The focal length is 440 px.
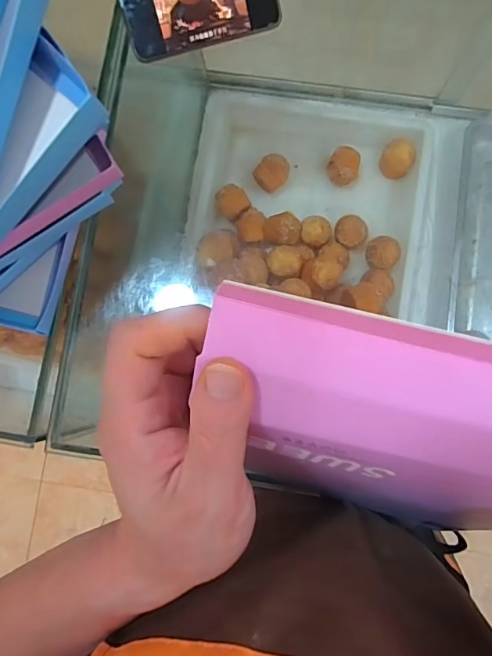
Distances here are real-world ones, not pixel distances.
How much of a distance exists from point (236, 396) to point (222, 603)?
6.07 inches

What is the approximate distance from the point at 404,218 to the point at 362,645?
0.72 m

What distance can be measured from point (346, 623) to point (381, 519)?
14.3 cm

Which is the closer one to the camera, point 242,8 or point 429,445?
point 429,445

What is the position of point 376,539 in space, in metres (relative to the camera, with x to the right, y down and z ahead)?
(0.099, 0.159, 0.326)

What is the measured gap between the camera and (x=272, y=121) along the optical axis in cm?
82.8

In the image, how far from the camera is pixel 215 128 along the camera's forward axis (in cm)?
77.8

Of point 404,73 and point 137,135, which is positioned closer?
point 137,135

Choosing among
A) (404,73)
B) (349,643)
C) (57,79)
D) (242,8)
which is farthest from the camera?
(404,73)

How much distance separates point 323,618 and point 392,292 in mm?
582

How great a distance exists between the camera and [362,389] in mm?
168

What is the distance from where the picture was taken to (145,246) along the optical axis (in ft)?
2.58

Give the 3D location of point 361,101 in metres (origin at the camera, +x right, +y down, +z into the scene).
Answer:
(0.218, -0.419, 0.820)

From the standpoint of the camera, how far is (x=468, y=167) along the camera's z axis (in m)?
0.76

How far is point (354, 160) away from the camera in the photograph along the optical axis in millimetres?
770

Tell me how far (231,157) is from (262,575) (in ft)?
2.41

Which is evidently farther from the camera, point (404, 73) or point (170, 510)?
point (404, 73)

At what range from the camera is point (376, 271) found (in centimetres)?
75.0

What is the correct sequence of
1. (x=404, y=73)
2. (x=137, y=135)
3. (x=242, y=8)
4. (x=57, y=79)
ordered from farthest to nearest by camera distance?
(x=404, y=73), (x=137, y=135), (x=242, y=8), (x=57, y=79)

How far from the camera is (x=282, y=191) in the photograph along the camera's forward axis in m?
0.82

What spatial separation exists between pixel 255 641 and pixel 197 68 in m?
0.86

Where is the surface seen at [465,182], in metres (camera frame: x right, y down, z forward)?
(0.383, -0.252, 0.755)

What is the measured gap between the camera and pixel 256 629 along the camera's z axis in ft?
0.75
